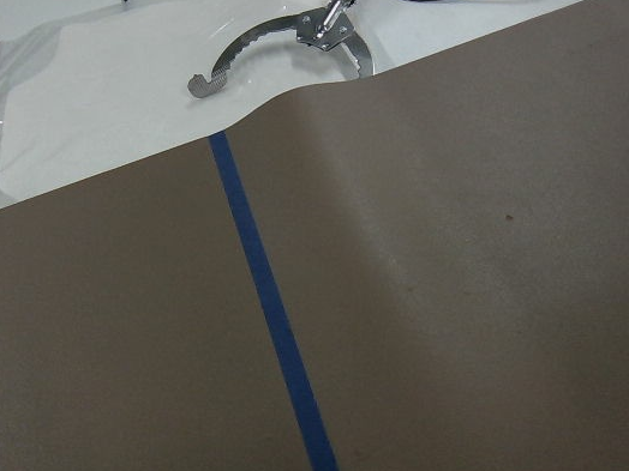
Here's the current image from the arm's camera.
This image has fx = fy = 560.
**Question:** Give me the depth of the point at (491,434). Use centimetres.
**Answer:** 22.3 centimetres

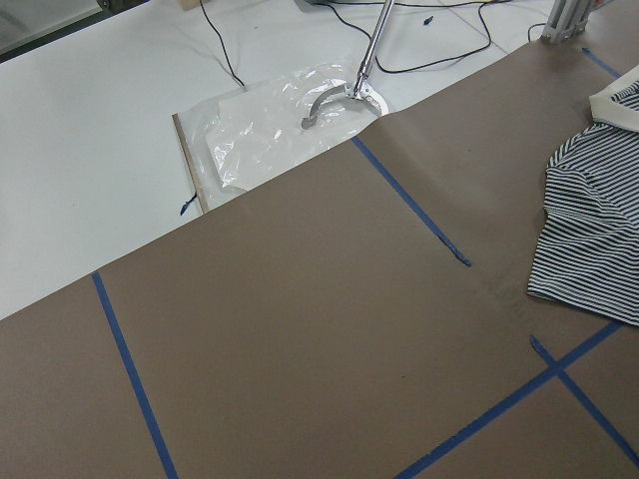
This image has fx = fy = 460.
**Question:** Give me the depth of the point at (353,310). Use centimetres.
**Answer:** 55.1 centimetres

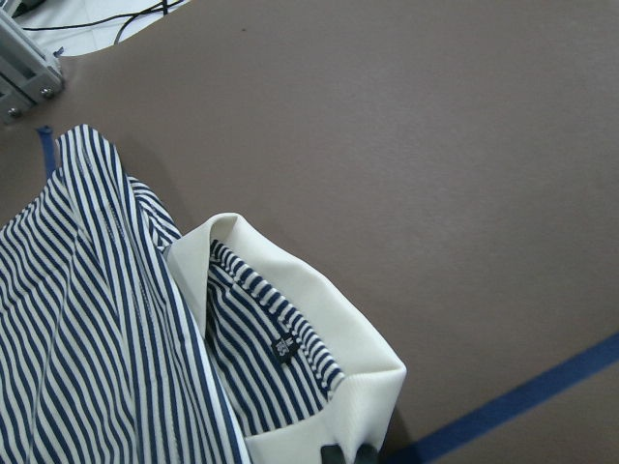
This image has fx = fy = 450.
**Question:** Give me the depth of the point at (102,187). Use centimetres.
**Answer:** 26.1 centimetres

